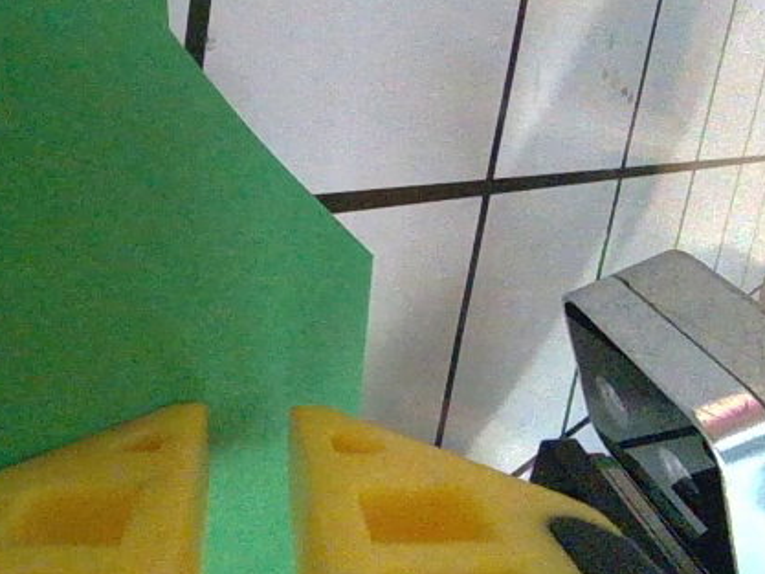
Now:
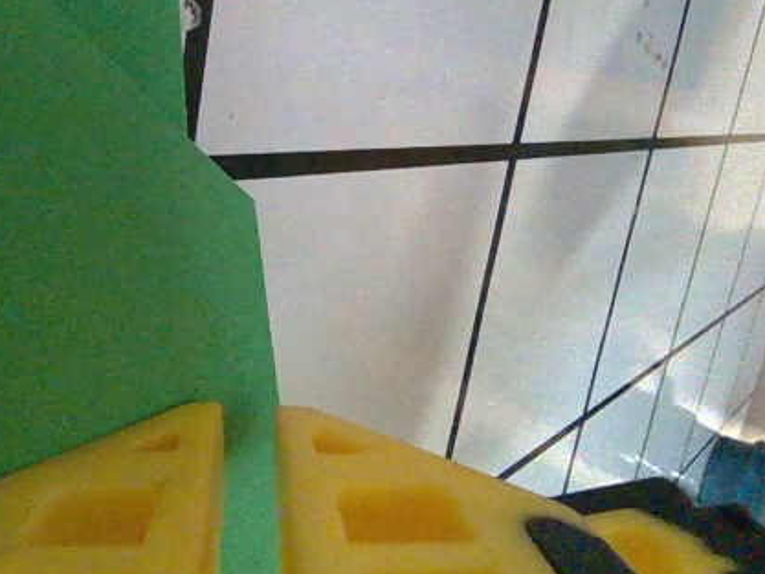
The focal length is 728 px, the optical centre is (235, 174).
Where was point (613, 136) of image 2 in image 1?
[581, 168]
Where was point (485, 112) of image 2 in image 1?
[459, 149]
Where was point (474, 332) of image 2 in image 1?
[454, 353]
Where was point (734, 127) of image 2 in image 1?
[701, 153]
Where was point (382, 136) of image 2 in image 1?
[362, 175]
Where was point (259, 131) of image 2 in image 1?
hidden
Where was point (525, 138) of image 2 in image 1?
[498, 173]
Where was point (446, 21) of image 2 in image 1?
[421, 66]
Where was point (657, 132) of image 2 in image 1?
[626, 162]
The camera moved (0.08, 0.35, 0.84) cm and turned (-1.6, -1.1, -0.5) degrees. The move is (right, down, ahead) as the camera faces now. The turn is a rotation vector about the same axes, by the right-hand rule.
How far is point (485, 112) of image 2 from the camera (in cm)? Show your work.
In image 1: (459, 149)
Lens distortion: small
Corrected for the turn = (459, 149) rotated by (1.6, 1.1, 0.5) degrees = (475, 130)
Parallax in y = 130 − 112 = 18 px
Pixels from centre = 130 − 174 = -44 px
Depth = (focal length × move down − pixels from centre × move ahead) ÷ parallax = (728 × 0.35 − (-44) × 0.84) ÷ 18 = (254.8 − (-36.96)) ÷ 18 = 291.76 ÷ 18 = 16.2 cm
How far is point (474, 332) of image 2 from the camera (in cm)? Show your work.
In image 1: (454, 353)
Lens distortion: small
Corrected for the turn = (454, 353) rotated by (1.6, 1.1, 0.5) degrees = (466, 335)
Parallax in x = 466 − 474 = -8 px, too small to triangulate
Estimated depth ≈ 17.7 cm
